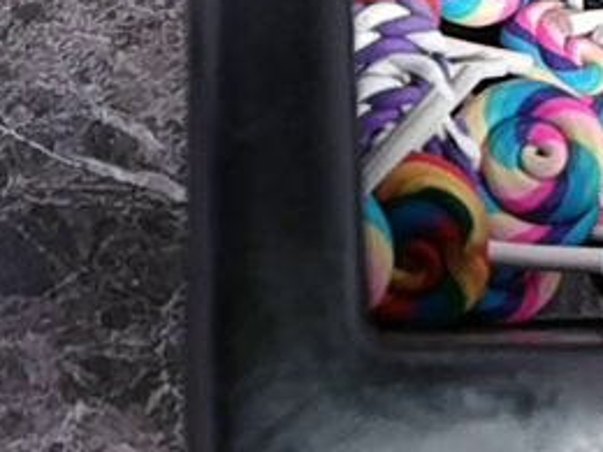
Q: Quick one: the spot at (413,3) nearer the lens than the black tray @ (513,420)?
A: nope
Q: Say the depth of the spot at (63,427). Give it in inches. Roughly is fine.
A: 6
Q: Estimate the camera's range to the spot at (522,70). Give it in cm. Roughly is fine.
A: 12
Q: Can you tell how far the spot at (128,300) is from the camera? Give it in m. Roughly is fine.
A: 0.17
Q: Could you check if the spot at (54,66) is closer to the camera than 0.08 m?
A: nope
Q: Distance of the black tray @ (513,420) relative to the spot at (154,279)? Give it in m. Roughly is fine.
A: 0.12
